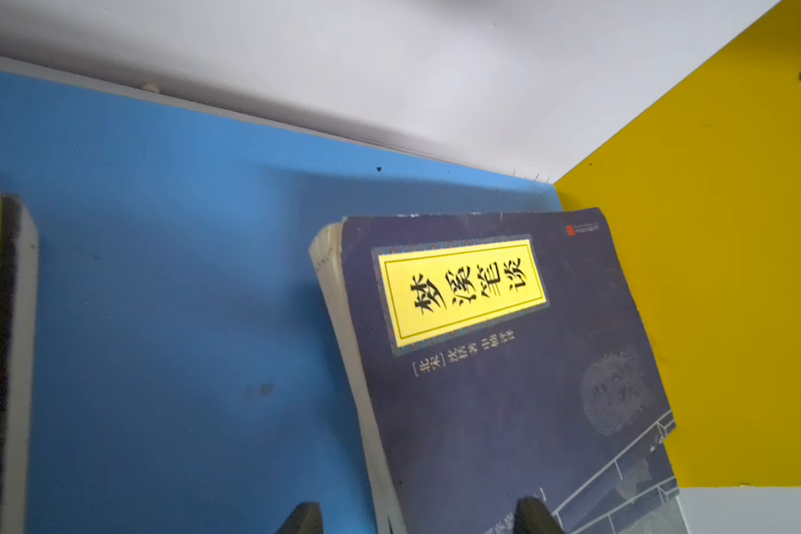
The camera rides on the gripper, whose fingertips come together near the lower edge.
Query: For the fingertips to meet the pale-yellow label @ column 450, row 289, what sideways, vertical and forward/back shift is required?
Result: right by 1.6 cm, up by 3.0 cm, forward by 6.9 cm
